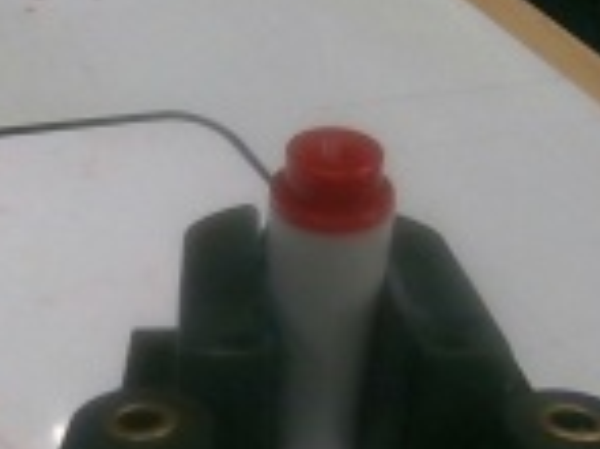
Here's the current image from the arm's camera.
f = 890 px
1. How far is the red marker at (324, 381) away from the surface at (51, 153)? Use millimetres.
182 mm.
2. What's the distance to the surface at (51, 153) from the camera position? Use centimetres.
25.2 cm.
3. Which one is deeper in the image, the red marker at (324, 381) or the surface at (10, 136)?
The surface at (10, 136).
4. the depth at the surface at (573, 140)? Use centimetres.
38.1 cm.
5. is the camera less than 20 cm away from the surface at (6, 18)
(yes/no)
No.
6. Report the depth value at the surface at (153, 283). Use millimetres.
225 mm.
